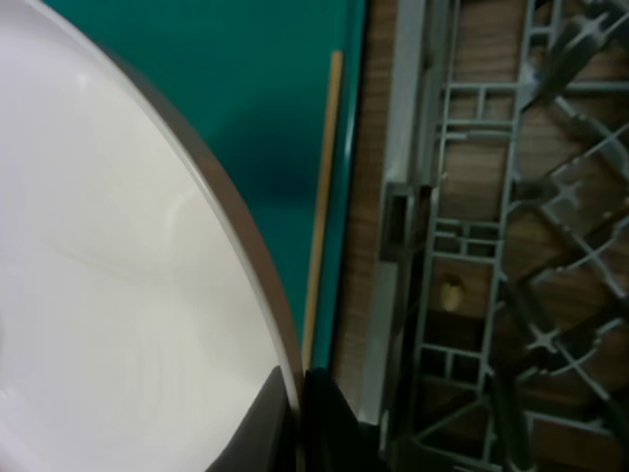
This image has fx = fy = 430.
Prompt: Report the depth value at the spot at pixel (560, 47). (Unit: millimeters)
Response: 155 millimeters.

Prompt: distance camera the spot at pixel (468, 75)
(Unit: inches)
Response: 9.3 inches.

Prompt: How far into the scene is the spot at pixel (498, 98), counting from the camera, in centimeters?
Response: 22.9 centimeters.

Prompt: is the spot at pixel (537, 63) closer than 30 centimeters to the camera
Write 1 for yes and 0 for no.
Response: 1

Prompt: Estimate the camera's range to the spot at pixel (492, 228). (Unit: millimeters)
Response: 229 millimeters.

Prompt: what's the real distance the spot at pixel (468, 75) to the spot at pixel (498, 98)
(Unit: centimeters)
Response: 2.2 centimeters.

